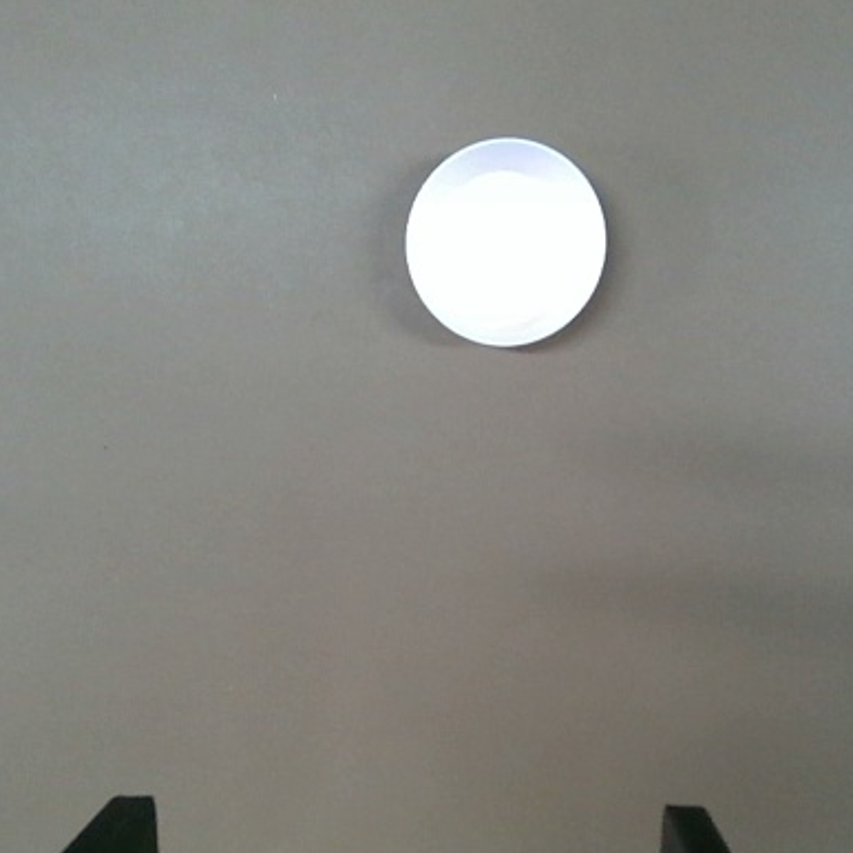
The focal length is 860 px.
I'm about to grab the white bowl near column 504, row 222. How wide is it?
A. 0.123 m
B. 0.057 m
A
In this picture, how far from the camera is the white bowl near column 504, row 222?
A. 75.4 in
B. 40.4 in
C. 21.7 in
C
